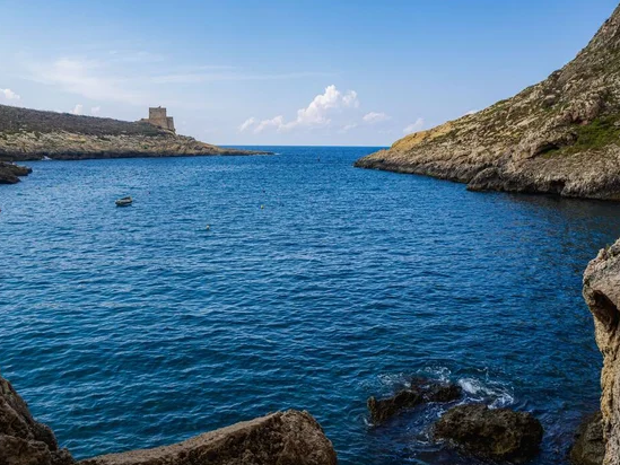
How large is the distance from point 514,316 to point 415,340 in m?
7.36

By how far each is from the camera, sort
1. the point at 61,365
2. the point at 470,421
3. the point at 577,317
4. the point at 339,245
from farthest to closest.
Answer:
the point at 339,245 > the point at 577,317 > the point at 61,365 > the point at 470,421

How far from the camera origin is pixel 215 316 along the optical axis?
3046 centimetres

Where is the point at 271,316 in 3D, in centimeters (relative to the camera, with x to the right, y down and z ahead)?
(-229, 501, 3078)

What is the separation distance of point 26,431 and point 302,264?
111ft

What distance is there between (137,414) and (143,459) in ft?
40.2

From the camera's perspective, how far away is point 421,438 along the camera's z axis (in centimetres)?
1880

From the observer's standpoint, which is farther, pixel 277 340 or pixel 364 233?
pixel 364 233

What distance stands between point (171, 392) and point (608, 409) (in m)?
15.9

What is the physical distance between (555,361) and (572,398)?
11.8 ft

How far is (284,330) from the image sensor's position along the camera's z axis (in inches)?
1131

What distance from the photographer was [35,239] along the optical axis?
2060 inches

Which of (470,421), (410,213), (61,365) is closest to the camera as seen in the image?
(470,421)

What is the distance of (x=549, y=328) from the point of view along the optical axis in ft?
94.4

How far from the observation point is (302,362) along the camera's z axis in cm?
2466

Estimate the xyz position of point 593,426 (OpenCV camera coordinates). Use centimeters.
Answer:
(943, 645, 1742)

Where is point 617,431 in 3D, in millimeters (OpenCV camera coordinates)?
(7047, 4577, 12027)

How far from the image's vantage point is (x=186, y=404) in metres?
20.7

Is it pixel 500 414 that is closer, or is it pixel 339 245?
pixel 500 414

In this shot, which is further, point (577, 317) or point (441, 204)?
point (441, 204)

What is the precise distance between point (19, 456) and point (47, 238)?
49473 millimetres

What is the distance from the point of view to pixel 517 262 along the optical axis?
42822 mm

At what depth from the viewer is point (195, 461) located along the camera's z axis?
29.7 feet
